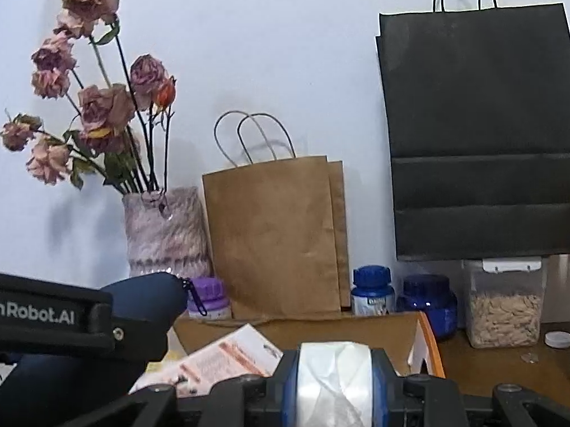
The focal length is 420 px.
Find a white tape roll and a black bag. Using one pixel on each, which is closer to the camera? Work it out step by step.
White tape roll: at (333, 399), depth: about 10.6 cm
Black bag: at (483, 96), depth: about 46.8 cm
Depths: 10.6 < 46.8
Closer to the camera: white tape roll
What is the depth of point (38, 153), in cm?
48.1
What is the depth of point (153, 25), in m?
0.638
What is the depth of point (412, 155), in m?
0.498
